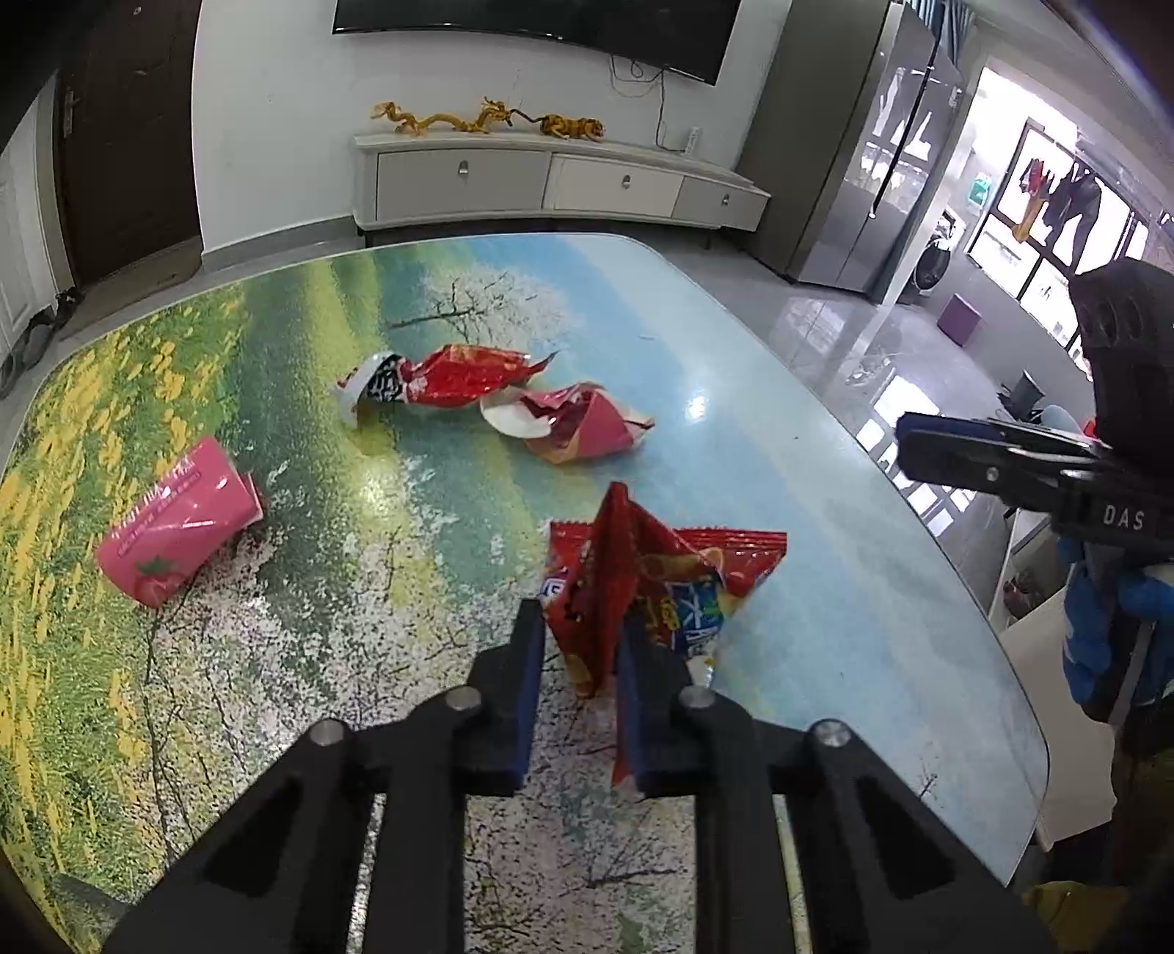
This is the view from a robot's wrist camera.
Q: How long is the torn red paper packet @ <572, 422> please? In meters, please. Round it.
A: 0.07 m.
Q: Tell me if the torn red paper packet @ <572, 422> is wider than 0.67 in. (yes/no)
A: Yes.
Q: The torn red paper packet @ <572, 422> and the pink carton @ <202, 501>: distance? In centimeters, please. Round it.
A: 14 cm.
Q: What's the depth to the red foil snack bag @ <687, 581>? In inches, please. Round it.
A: 5 in.
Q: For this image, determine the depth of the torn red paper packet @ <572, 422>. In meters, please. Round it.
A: 0.18 m.
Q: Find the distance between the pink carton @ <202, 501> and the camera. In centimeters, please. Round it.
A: 11 cm.
